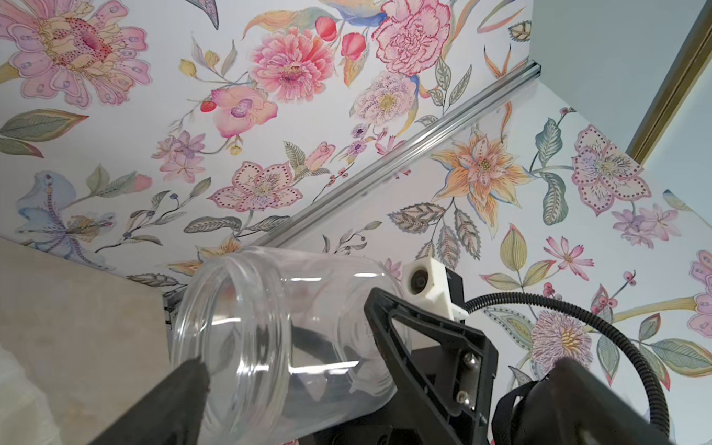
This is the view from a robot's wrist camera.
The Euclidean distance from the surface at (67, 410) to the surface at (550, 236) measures 76.8cm.
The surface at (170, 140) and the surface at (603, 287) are 72.3cm apart.
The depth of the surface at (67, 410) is 51.5cm.
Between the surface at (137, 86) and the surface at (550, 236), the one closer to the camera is the surface at (137, 86).
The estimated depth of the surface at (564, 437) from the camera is 9.4cm.
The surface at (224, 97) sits 51.5cm from the camera.
